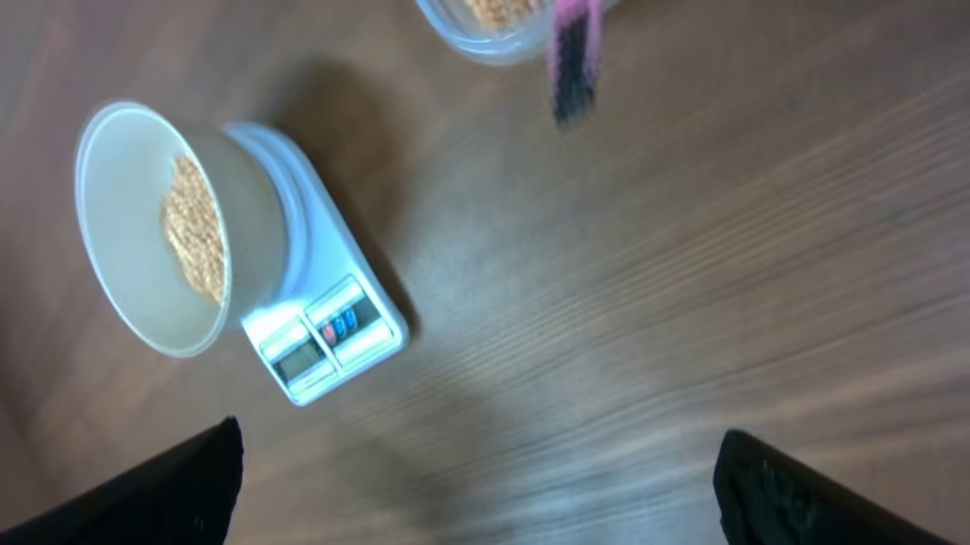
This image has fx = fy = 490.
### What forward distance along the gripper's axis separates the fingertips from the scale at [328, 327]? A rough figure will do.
Around 0.26 metres forward.

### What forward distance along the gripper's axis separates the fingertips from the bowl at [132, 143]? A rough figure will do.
Around 0.28 metres forward.

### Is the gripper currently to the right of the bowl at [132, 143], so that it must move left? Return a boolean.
true

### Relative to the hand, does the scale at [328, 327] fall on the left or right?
That's left.

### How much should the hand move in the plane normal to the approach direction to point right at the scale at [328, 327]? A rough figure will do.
You'd move 0.12 metres left and 0.13 metres down.

